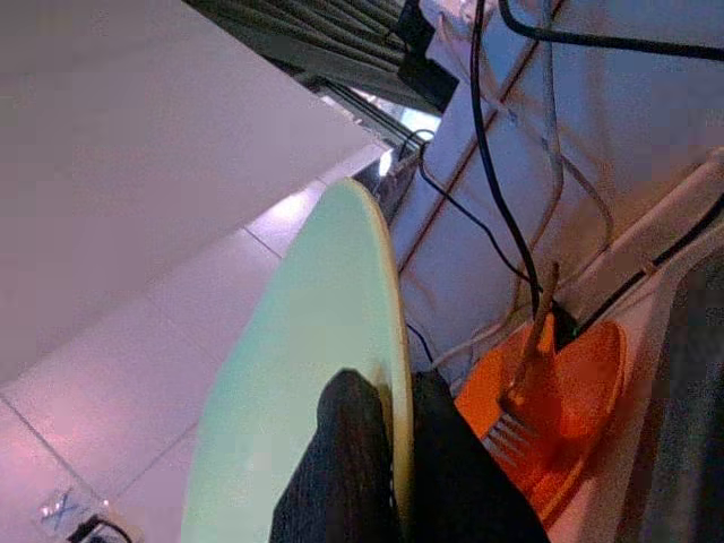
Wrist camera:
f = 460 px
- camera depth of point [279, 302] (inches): 7.4
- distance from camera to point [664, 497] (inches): 7.7
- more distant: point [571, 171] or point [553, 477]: point [571, 171]
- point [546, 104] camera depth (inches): 14.8
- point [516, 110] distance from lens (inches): 15.5
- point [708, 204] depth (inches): 13.1
